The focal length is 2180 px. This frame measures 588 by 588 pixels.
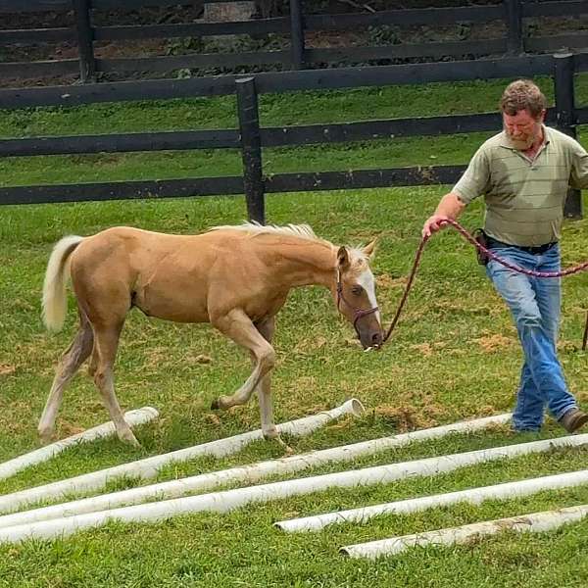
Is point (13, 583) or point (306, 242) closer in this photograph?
point (13, 583)

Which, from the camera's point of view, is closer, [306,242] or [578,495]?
[578,495]

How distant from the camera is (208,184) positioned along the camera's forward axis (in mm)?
19928

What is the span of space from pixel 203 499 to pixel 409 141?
17.5m

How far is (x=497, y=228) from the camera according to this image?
39.5 ft

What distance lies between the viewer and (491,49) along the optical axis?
2847cm

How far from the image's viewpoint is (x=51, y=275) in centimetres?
1395

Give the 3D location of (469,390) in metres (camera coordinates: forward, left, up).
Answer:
(14.33, -1.15, -0.63)

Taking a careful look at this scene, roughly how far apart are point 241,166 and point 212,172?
57cm

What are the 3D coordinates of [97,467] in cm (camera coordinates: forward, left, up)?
(1226, 110, -98)

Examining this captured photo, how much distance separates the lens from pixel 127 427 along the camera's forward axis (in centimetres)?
1333

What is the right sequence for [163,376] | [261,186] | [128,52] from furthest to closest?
[128,52] > [261,186] > [163,376]

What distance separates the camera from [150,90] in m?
20.5

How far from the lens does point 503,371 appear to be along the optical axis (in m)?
15.0

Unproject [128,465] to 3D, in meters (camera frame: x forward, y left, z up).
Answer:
(11.61, 0.88, -0.91)

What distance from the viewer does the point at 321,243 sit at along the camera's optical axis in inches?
523

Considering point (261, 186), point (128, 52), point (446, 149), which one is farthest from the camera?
point (128, 52)

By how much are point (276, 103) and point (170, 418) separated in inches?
633

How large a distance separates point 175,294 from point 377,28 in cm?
1966

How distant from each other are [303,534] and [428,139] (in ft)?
59.4

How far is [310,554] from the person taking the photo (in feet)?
28.9

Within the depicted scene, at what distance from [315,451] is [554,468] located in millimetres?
1824

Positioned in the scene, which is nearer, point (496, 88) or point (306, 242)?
point (306, 242)
